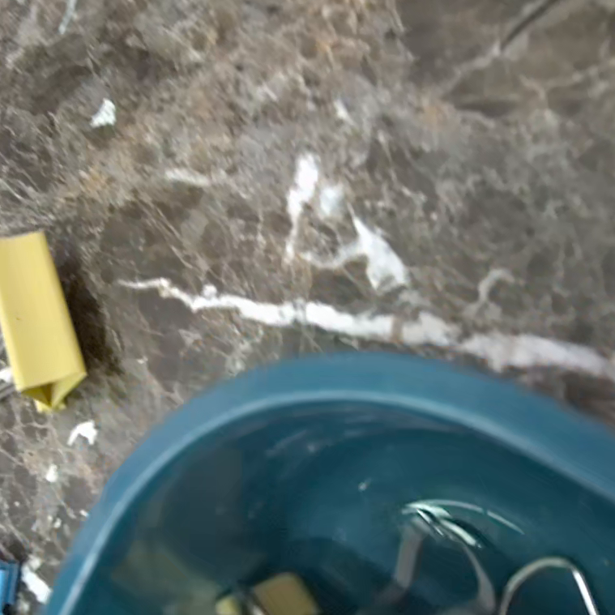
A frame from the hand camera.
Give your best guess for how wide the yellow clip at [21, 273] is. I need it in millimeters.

Around 20 millimeters across.

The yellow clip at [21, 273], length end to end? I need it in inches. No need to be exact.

Looks like 2 inches.

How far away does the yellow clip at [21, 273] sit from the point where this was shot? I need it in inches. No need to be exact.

Around 7 inches.

